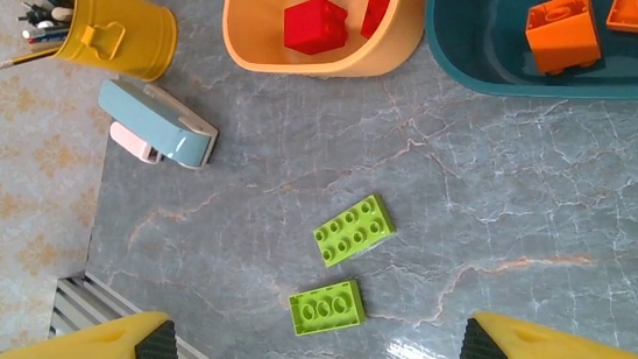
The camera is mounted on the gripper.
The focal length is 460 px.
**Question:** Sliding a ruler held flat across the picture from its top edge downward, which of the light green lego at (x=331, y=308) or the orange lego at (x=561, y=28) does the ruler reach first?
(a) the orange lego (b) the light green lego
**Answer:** a

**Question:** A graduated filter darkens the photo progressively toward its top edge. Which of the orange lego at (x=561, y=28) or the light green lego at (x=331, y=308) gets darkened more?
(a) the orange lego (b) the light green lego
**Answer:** a

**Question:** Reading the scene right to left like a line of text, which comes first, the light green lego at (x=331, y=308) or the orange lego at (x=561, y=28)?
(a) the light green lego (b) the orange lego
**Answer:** b

